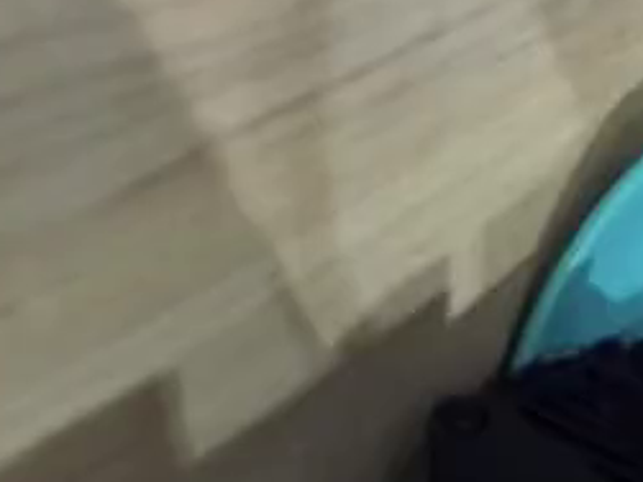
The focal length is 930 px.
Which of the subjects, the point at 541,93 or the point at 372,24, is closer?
the point at 372,24

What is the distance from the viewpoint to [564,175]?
6.99 inches

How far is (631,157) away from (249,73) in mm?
115

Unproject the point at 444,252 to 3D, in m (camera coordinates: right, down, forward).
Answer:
(0.020, 0.002, 0.146)

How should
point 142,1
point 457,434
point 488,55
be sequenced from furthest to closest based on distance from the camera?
point 457,434, point 488,55, point 142,1

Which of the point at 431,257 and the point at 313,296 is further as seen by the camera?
the point at 431,257

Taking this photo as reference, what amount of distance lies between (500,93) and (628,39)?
54 millimetres

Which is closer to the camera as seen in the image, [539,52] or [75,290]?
[75,290]

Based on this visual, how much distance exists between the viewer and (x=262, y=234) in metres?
0.107

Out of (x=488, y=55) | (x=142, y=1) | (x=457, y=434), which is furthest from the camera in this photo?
(x=457, y=434)

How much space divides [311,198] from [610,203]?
9.3cm

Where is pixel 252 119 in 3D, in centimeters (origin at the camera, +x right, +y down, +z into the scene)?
(-0.7, -1.3, 10.0)

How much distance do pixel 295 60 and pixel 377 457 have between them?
0.242 ft

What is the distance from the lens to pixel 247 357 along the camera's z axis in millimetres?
112

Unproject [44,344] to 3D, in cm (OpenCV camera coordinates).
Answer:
(-2.5, 0.9, 8.7)

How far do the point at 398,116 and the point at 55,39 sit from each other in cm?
5.4

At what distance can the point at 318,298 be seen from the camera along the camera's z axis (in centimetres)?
12.1

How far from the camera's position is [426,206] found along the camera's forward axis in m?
0.137

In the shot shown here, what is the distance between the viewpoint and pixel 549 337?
17.2 centimetres

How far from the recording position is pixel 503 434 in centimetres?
15.3

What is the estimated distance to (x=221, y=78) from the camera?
94 millimetres

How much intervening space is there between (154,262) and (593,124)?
0.361ft

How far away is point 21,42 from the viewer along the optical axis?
75 mm
